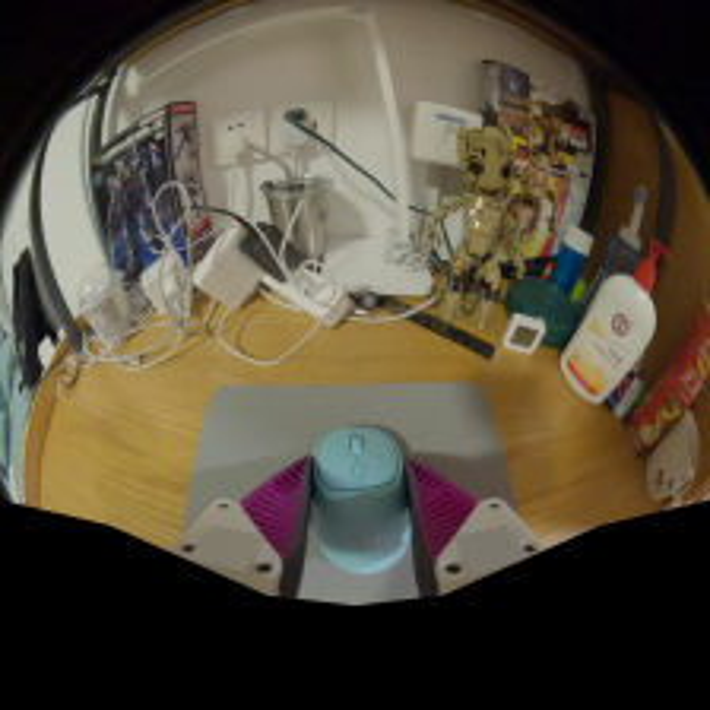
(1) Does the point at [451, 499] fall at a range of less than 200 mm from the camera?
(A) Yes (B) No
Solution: (A) Yes
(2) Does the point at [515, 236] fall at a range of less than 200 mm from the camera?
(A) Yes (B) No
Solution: (B) No
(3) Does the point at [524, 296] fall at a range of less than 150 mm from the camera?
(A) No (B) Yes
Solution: (A) No
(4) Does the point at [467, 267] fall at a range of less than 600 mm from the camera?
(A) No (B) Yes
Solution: (B) Yes
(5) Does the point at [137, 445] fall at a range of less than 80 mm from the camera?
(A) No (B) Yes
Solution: (A) No
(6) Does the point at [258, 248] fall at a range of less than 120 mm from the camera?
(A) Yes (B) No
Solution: (B) No
